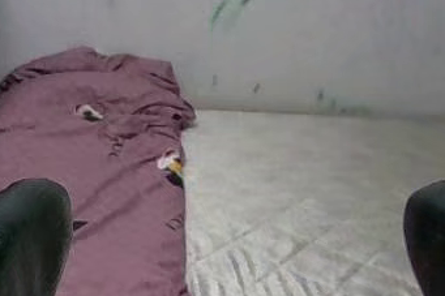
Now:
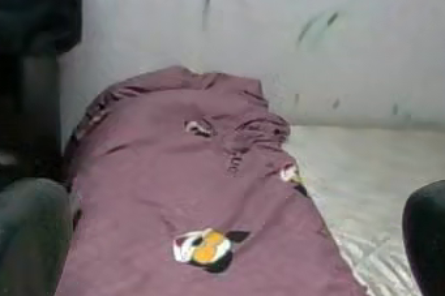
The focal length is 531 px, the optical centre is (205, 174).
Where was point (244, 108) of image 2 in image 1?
[145, 92]
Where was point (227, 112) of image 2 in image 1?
[125, 96]
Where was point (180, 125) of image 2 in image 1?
[70, 109]
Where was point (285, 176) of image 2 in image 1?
[161, 164]
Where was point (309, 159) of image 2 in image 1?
[209, 146]
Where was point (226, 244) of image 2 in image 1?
hidden
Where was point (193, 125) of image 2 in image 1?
[86, 109]
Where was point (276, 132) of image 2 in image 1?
[175, 117]
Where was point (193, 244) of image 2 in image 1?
hidden
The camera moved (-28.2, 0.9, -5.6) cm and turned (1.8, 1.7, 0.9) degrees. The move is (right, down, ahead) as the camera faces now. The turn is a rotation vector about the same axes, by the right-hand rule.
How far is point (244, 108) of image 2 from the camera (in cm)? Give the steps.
Match in image 1: (145, 92)
Lens distortion: small
Corrected for the turn = (145, 92) rotated by (-1.8, -1.7, -0.9) degrees = (128, 110)
Disparity in x = 128 - 244 = -116 px
Pixels from centre = 128 - 205 = -77 px
Depth = (focal length * move right - pixels from centre * move ahead) / disparity = (531 * (-28.2) - (-77) * (-5.6)) / (-116) = (-14974.2 - 431.2) / (-116) = -15405.4 / (-116) = 132.8 cm
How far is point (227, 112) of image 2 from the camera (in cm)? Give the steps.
Match in image 1: (125, 96)
Lens distortion: small
Corrected for the turn = (125, 96) rotated by (-1.8, -1.7, -0.9) degrees = (108, 114)
Disparity in x = 108 - 227 = -119 px
Pixels from centre = 108 - 205 = -97 px
Depth = (focal length * move right - pixels from centre * move ahead) / disparity = (531 * (-28.2) - (-97) * (-5.6)) / (-119) = (-14974.2 - 543.2) / (-119) = -15517.4 / (-119) = 130.4 cm
